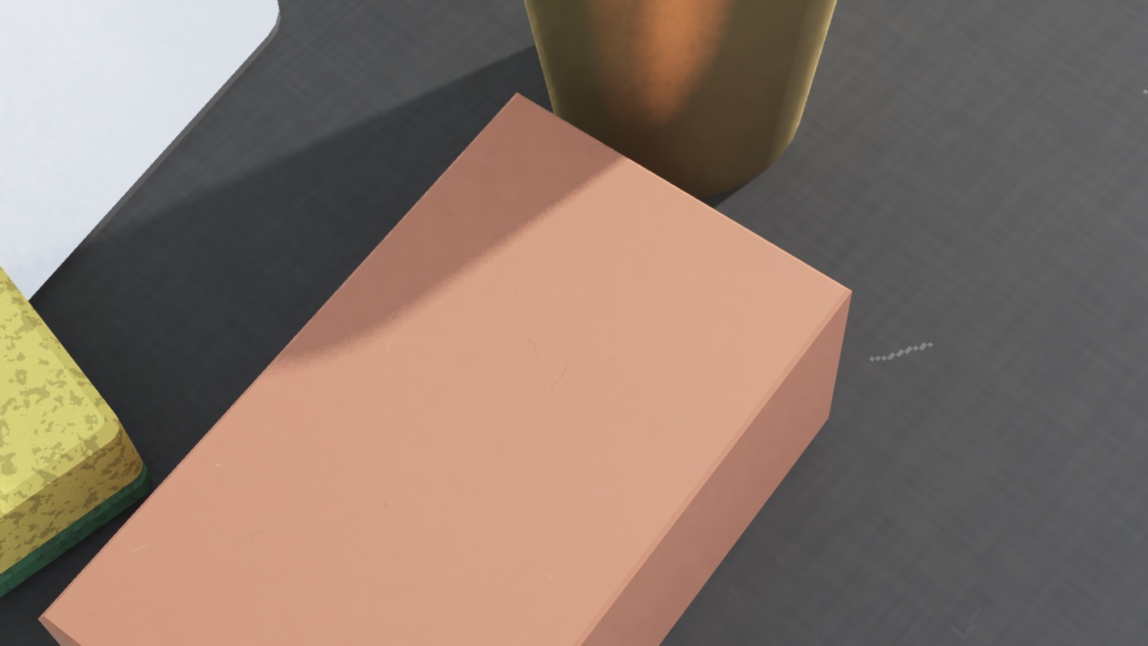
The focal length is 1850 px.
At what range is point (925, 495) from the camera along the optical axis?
327 mm

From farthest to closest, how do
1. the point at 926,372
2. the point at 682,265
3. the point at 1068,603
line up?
the point at 926,372 > the point at 1068,603 > the point at 682,265

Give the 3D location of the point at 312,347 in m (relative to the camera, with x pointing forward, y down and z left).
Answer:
(0.292, 0.004, 0.041)

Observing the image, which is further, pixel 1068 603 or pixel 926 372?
pixel 926 372

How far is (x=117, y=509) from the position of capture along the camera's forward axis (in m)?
0.326

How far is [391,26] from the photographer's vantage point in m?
0.382

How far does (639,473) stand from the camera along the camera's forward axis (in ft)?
0.915

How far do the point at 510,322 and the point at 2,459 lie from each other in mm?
89

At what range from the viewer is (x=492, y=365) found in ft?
0.947

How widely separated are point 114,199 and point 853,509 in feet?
0.505

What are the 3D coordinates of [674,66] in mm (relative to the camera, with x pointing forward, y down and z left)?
(313, -43, -17)

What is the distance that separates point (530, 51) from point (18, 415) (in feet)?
0.423

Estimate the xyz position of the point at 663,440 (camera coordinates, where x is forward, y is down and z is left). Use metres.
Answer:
(0.281, 0.018, -0.014)

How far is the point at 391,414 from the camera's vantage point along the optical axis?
285mm

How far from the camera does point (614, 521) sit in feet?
0.903

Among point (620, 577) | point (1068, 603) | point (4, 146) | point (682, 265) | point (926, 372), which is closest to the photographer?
point (620, 577)

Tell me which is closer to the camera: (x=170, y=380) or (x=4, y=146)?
(x=170, y=380)

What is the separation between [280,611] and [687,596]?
0.075m

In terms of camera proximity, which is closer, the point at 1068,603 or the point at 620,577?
the point at 620,577

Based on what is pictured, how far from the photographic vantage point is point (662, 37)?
0.305m

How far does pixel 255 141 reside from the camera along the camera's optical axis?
36.9 centimetres

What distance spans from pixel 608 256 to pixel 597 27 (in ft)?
0.131

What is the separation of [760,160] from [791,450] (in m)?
0.063
